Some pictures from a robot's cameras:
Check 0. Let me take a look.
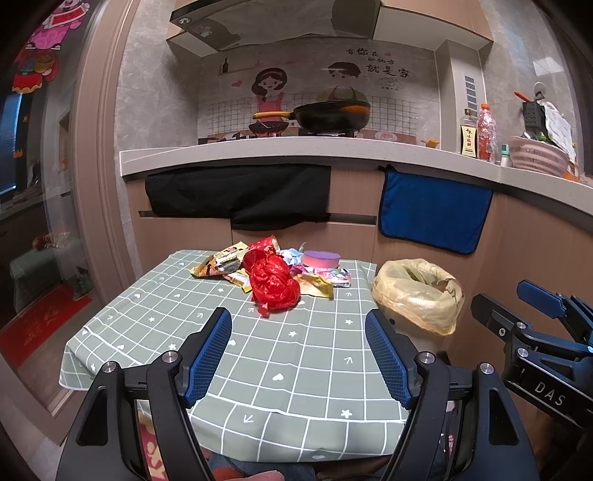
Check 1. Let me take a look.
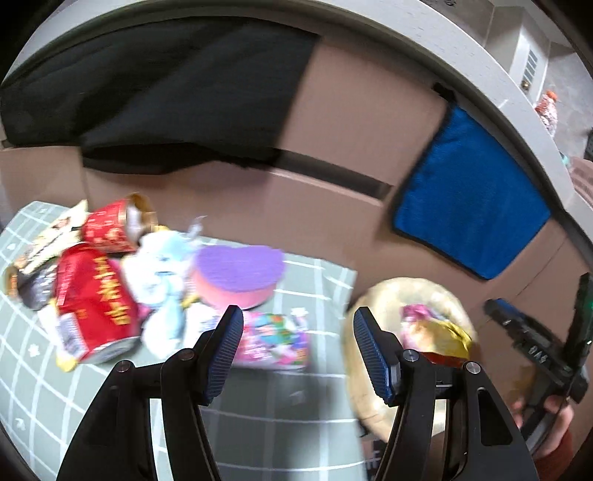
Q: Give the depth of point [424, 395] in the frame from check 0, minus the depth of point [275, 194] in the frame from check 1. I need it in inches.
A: -8.0 inches
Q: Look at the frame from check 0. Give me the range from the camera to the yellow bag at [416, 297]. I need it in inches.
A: about 17.0 inches
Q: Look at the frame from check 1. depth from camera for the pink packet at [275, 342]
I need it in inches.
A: about 7.6 inches
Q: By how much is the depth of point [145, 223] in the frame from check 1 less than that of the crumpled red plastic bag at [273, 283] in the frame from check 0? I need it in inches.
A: 8.2 inches
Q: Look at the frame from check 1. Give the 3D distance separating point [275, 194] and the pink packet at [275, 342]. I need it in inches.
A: about 6.4 inches
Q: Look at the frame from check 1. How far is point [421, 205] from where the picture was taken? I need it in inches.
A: about 9.9 inches
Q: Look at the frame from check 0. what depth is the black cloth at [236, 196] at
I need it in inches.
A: about 25.0 inches
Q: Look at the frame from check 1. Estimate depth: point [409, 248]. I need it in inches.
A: about 12.3 inches
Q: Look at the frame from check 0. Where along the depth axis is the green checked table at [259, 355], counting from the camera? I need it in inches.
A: about 12.7 inches
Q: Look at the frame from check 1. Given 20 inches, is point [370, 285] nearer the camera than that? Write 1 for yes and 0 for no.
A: 1
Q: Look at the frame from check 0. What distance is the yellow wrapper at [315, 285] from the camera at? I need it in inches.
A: about 19.4 inches
